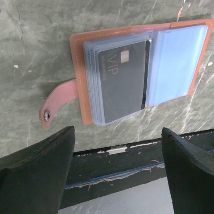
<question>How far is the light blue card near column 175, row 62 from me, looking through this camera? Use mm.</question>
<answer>212 mm</answer>
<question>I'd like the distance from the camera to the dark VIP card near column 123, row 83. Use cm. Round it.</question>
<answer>19 cm</answer>
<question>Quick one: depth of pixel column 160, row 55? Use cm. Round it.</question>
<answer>20 cm</answer>
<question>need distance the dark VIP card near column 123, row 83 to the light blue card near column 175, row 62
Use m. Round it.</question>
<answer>0.07 m</answer>
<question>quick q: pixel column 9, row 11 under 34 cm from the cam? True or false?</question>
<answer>true</answer>
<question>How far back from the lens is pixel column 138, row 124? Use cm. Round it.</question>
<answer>27 cm</answer>
